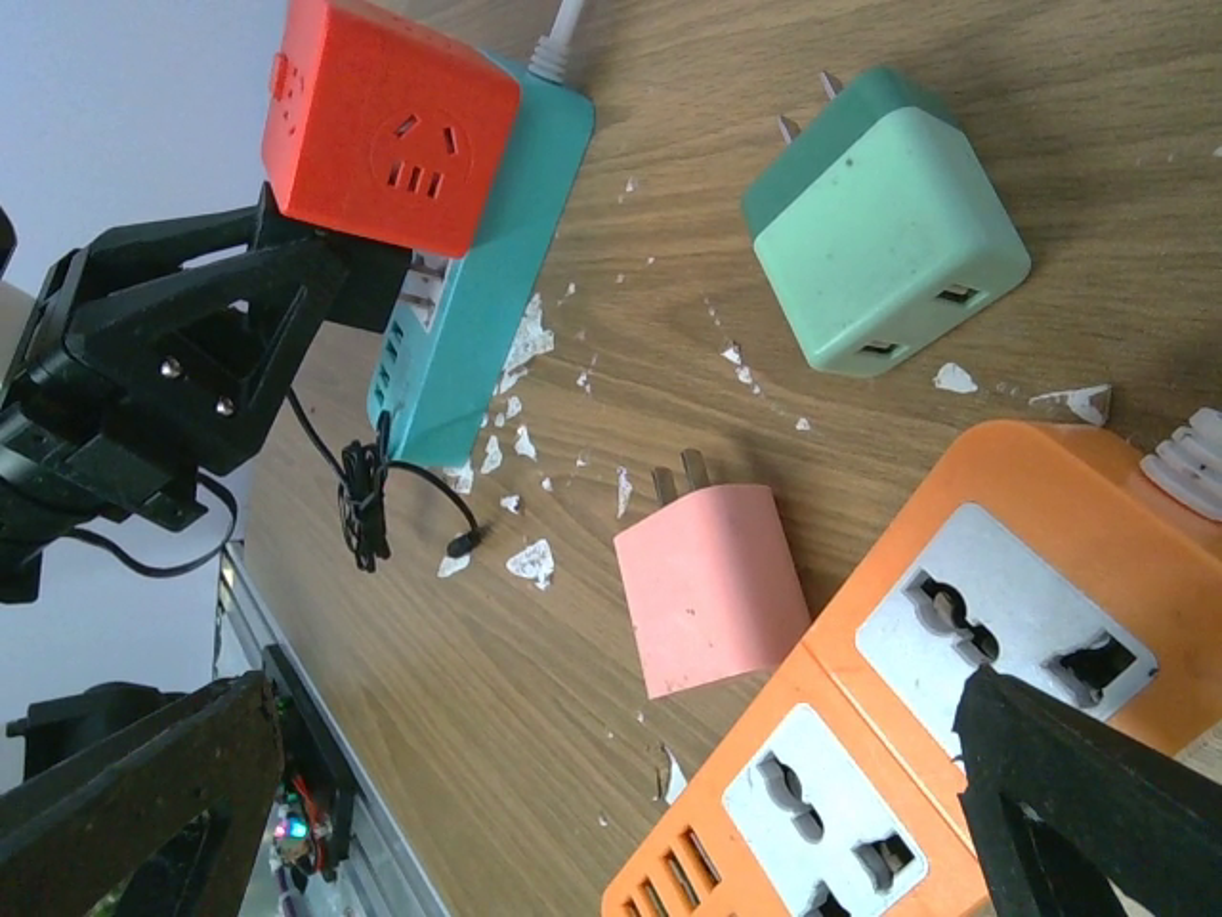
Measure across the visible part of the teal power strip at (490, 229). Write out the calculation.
True span ≈ 14.6 cm
Opposite edges: (403, 460), (545, 83)
Span in the image = √((545 - 403)² + (460 - 83)²) = 403 px
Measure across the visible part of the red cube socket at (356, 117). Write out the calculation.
True span ≈ 7.4 cm
Opposite edges: (272, 92), (499, 160)
Span in the image = √((499 - 272)² + (160 - 92)²) = 237 px
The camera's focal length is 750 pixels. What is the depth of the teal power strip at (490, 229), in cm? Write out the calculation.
Depth = focal length · true span / span in the image = 750 · 14.6 / 403 = 27.2 cm
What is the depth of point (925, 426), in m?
0.154
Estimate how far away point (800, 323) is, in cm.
14.9
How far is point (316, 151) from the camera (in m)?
0.207
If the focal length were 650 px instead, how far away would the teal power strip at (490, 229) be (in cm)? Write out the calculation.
Depth = focal length · true span / span in the image = 650 · 14.6 / 403 = 23.5 cm
